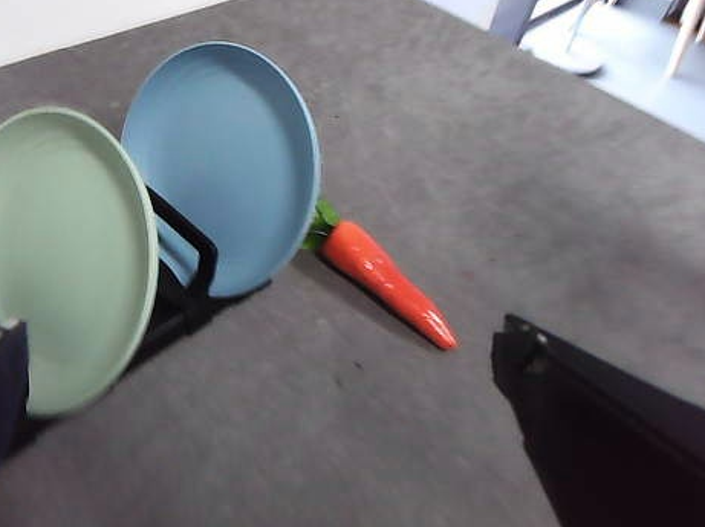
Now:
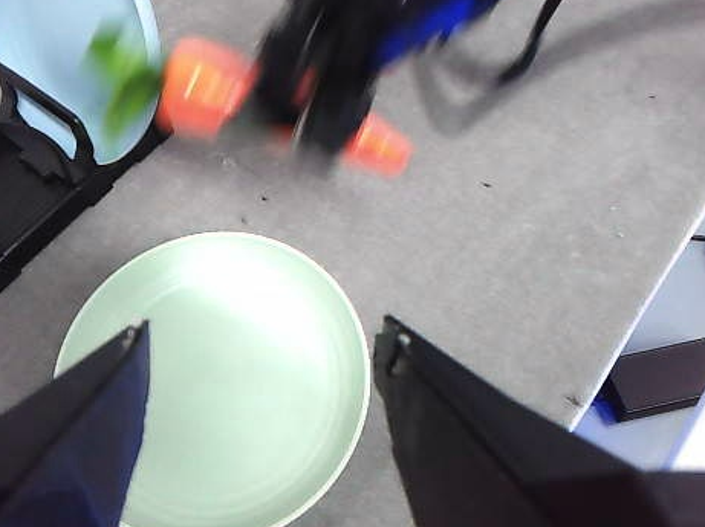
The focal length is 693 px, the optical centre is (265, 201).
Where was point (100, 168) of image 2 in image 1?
[207, 299]
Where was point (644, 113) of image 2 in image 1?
[696, 363]
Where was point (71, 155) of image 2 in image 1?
[184, 280]
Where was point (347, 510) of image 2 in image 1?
out of view
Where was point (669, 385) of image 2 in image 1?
out of view
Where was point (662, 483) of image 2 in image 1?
on the gripper
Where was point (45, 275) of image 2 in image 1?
[136, 395]
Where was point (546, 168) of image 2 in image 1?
hidden
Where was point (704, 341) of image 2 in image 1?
out of view
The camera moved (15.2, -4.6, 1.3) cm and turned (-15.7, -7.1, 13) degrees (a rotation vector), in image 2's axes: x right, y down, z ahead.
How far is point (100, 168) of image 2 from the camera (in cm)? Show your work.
Same point in image 1: (207, 299)
Lens distortion: small
Corrected for the turn = (207, 299) rotated by (15.7, 7.1, -13) degrees = (295, 110)
Shift in x = 295 - 100 = 195 px
Pixels from centre = 295 - 265 = 30 px
Depth = (focal length * move right - pixels from centre * move ahead) / shift = (693 * 15.2 - 30 * 1.3) / 195 = (10533.6 - 39) / 195 = 10494.6 / 195 = 53.8 cm
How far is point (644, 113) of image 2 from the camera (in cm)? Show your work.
Same point in image 1: (696, 363)
Lens distortion: small
Corrected for the turn = (696, 363) rotated by (15.7, 7.1, -13) degrees = (828, 58)
Shift in x = 828 - 644 = 184 px
Pixels from centre = 828 - 265 = 563 px
Depth = (focal length * move right - pixels from centre * move ahead) / shift = (693 * 15.2 - 563 * 1.3) / 184 = (10533.6 - 731.9) / 184 = 9801.7 / 184 = 53.3 cm
